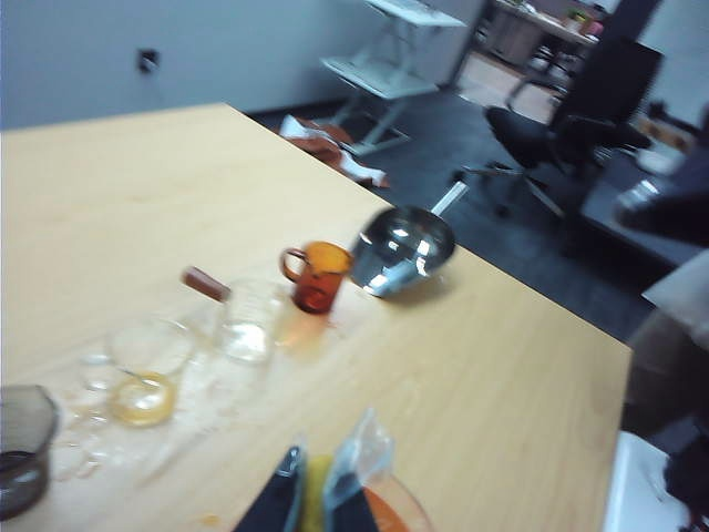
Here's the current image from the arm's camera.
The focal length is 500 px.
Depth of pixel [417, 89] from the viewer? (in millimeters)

2921 millimeters

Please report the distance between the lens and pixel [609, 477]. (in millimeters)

496 millimeters

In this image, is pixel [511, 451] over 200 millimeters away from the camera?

Yes

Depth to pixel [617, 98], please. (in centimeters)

275.5 centimeters

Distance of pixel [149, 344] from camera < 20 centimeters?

No

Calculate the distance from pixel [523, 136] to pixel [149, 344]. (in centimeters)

252.0 centimeters

